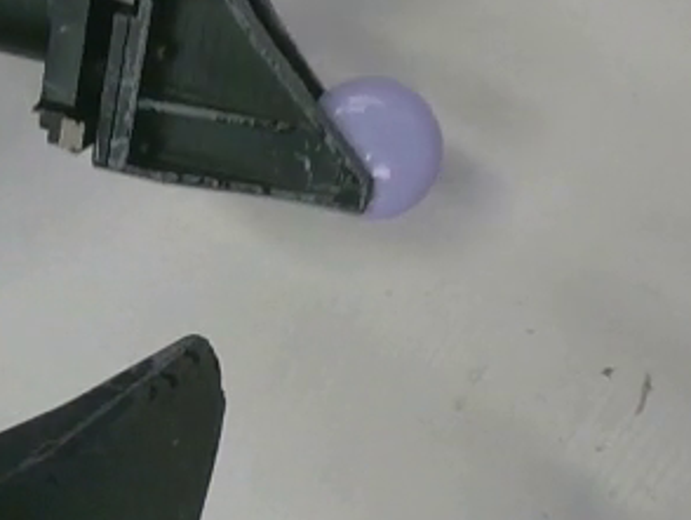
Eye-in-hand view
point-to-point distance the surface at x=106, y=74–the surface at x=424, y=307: 0.162 m
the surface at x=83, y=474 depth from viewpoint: 0.103 m
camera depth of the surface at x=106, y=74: 0.283 m
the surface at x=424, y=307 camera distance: 0.383 m
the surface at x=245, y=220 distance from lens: 0.427 m
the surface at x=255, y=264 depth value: 0.419 m
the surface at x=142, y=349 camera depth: 0.429 m
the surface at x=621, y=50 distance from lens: 0.380 m
